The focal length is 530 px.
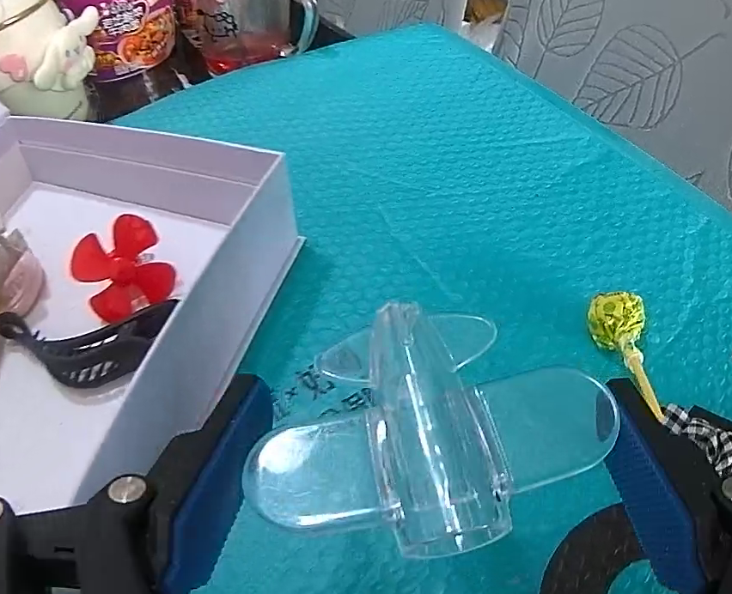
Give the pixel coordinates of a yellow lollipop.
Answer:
[613,318]

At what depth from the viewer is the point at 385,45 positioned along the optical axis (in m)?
0.382

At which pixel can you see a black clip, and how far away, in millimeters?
(88, 356), 207 millimeters

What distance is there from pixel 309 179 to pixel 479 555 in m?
0.223

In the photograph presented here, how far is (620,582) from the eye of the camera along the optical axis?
15.9 centimetres

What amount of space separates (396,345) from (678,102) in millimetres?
408

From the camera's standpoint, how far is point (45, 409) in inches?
8.43

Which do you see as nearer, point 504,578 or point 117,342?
point 504,578

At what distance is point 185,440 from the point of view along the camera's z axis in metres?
0.096

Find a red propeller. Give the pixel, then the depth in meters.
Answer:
[122,266], 0.235 meters

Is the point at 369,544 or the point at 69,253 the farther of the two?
the point at 69,253

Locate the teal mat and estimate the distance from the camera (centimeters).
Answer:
[431, 193], 29.3 centimeters

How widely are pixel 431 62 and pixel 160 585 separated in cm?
38.1

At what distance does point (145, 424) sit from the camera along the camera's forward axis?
0.558 ft

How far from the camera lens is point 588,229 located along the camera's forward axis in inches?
10.56

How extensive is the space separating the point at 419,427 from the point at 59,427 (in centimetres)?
19.0

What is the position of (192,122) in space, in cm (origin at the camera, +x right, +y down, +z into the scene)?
(-12.4, -11.8, 34.1)

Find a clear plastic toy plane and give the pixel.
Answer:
(423, 433)

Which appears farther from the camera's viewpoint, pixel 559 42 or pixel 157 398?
pixel 559 42

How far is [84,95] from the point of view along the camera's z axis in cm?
36.1

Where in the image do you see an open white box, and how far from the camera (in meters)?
[208,313], 0.200 meters

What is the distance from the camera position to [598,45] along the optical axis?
411 mm

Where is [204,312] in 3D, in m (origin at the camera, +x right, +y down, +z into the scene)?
(-0.063, 0.007, 0.197)
